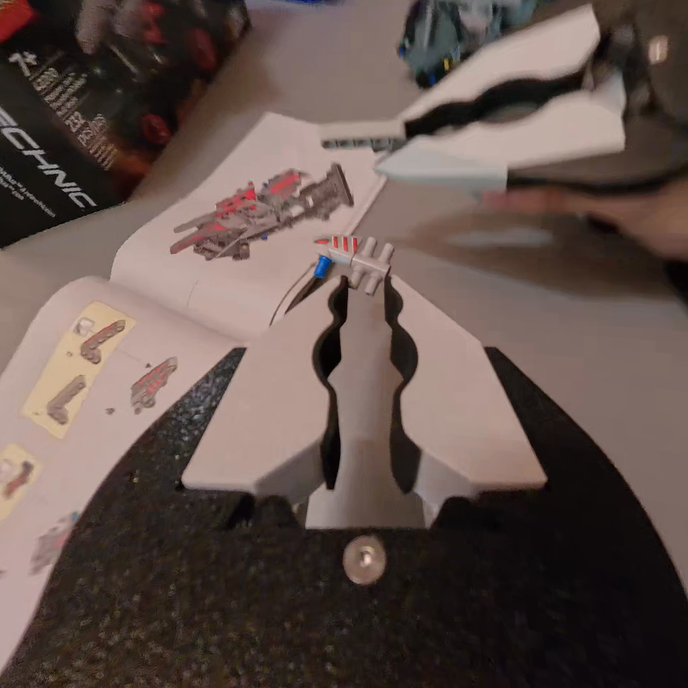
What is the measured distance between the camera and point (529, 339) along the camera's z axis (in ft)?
0.64

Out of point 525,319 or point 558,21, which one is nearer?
point 558,21

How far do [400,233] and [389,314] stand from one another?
0.420 ft

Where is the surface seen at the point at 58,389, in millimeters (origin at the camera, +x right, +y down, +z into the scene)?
(-150, 23, 201)

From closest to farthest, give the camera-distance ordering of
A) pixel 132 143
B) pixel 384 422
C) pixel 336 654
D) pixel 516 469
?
1. pixel 336 654
2. pixel 516 469
3. pixel 384 422
4. pixel 132 143

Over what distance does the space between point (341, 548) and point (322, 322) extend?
0.210 ft

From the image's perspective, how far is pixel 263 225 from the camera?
0.24m

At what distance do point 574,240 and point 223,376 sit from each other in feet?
0.76

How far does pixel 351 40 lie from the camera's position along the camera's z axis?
33.3 centimetres

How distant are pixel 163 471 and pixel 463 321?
0.17m

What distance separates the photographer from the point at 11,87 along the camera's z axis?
194 mm

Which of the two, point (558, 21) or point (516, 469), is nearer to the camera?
point (516, 469)

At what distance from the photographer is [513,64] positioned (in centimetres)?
13.7

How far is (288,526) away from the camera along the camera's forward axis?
0.06 meters

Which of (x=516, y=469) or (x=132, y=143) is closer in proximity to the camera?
(x=516, y=469)

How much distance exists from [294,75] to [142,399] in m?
0.32

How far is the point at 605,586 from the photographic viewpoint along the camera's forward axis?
5.1 centimetres

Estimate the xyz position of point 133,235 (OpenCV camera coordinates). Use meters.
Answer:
(-0.138, -0.073, 0.239)

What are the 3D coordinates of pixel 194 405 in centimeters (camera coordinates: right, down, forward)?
(-3.3, 1.3, 8.3)

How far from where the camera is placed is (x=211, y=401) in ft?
0.27

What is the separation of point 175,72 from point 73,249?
0.17 meters

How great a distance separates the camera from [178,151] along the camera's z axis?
0.29 meters

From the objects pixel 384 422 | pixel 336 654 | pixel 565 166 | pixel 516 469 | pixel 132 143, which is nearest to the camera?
pixel 336 654
